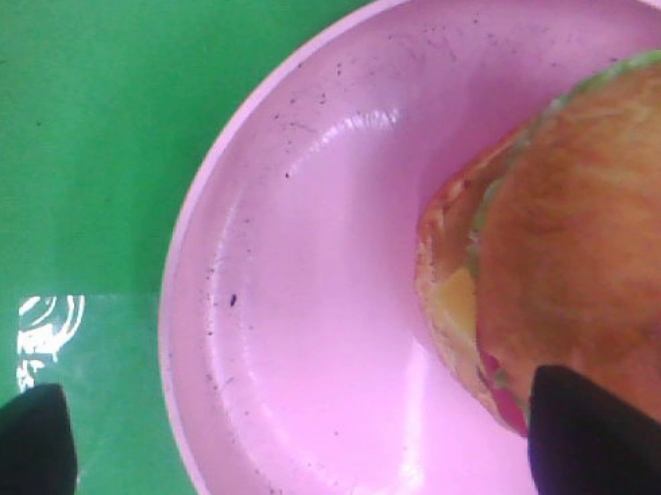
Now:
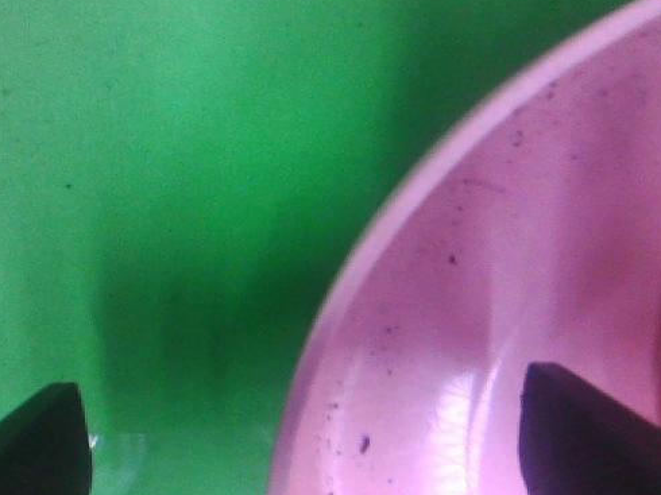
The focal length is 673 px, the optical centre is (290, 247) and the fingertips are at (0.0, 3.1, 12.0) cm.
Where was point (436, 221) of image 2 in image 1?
[274, 150]
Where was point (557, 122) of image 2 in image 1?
[346, 89]
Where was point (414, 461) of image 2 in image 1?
[268, 314]
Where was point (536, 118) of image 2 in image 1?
[332, 86]
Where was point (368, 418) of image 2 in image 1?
[235, 282]
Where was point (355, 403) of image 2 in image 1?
[226, 270]
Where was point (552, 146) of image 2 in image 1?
[343, 104]
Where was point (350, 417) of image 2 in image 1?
[222, 279]
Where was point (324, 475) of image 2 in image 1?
[205, 319]
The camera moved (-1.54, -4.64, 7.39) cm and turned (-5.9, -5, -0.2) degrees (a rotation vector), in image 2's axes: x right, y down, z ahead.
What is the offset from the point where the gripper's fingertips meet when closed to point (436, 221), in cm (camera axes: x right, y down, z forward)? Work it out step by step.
In image 1: (274, 150)
Lens distortion: small
Without the rotation = (274, 150) rotated by (5.9, 5, 0.2) degrees = (334, 78)
Shift in y = 78 - 221 = -143 px
Pixels from centre = 78 - 247 = -169 px
Depth = (focal length * move down - pixels from centre * move ahead) / shift = (673 * (-4.64) - (-169) * 7.39) / (-143) = (-3122.72 - (-1248.91)) / (-143) = -1873.81 / (-143) = 13.1 cm
Right of the camera = (x - centre x) * depth / focal length = (436 - 290) * 13.1 / 673 = 2.8 cm
Down from the camera = (y - centre y) * depth / focal length = (221 - 247) * 13.1 / 673 = -0.5 cm
Offset = (right, down, depth) - fingertips = (2.8, -0.5, 13.1) - (0.0, 3.1, 12.0) = (2.8, -3.6, 1.1) cm
Would the fingertips close on that exact spot? no
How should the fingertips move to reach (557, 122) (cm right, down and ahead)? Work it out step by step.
In image 1: (346, 89)
Lens distortion: small
Without the rotation = (346, 89) rotated by (5.9, 5, 0.2) degrees = (409, 12)
Shift in x = 409 - 557 = -148 px
Pixels from centre = 409 - 290 = 119 px
Depth = (focal length * move right - pixels from centre * move ahead) / shift = (673 * (-1.54) - 119 * 7.39) / (-148) = (-1036.42 - 879.41) / (-148) = -1915.83 / (-148) = 12.9 cm
Right of the camera = (x - centre x) * depth / focal length = (557 - 290) * 12.9 / 673 = 5.1 cm
Down from the camera = (y - centre y) * depth / focal length = (122 - 247) * 12.9 / 673 = -2.4 cm
Offset = (right, down, depth) - fingertips = (5.1, -2.4, 12.9) - (0.0, 3.1, 12.0) = (5.1, -5.5, 0.9) cm
Would the fingertips close on that exact spot? no
